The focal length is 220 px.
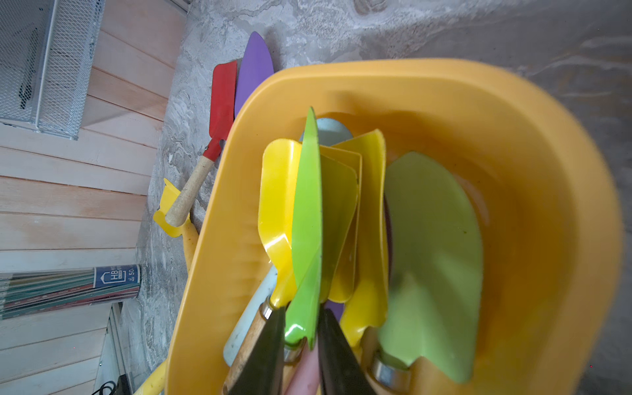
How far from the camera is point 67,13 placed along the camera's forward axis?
350 millimetres

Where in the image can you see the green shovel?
(308, 223)

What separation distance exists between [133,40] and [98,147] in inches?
9.30

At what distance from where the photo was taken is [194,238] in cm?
28.1

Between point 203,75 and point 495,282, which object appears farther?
point 203,75

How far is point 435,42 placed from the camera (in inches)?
5.21

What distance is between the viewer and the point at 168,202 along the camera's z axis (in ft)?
1.146

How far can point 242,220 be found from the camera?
0.172 meters

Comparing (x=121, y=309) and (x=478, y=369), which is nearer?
(x=478, y=369)

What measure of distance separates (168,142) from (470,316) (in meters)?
0.509

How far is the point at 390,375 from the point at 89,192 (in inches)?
26.14

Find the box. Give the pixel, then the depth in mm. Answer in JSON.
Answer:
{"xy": [445, 78], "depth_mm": 68}

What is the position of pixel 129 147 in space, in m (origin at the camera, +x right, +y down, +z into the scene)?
(-0.417, -0.106, 0.532)

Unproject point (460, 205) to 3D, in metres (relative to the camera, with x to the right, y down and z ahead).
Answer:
(0.069, 0.005, 0.096)

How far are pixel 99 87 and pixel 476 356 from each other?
69.1 cm

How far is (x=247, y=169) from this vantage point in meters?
0.161

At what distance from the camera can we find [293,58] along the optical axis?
0.721ft

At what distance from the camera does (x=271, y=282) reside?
0.539 feet

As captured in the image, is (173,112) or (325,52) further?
(173,112)
